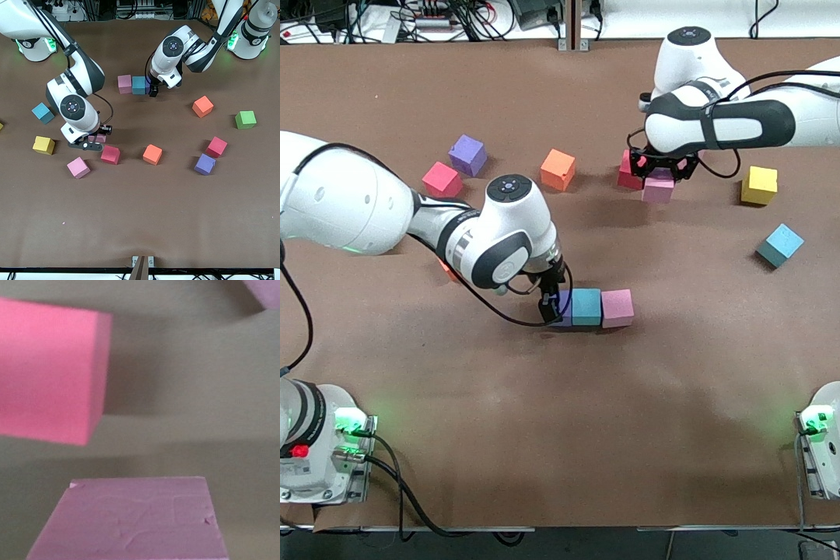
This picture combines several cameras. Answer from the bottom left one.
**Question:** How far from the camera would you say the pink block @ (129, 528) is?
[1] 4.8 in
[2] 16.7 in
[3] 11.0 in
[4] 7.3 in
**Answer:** 1

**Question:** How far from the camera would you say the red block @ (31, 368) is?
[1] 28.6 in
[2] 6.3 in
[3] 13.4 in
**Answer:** 2

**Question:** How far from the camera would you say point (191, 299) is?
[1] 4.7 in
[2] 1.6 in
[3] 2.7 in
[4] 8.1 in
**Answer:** 4

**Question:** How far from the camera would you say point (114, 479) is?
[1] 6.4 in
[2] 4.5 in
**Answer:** 1

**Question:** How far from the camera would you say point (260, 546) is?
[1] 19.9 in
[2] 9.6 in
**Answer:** 2

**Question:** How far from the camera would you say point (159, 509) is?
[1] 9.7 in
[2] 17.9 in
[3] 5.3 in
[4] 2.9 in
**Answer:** 3

